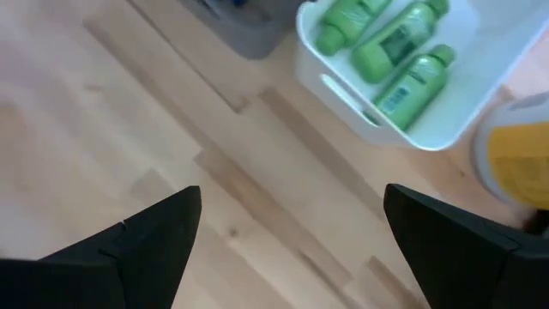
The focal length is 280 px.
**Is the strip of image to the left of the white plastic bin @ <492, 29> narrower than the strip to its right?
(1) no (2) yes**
(1) no

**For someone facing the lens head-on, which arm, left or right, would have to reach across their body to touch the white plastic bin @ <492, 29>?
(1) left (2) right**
(2) right

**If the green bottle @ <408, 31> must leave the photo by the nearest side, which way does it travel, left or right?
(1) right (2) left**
(1) right

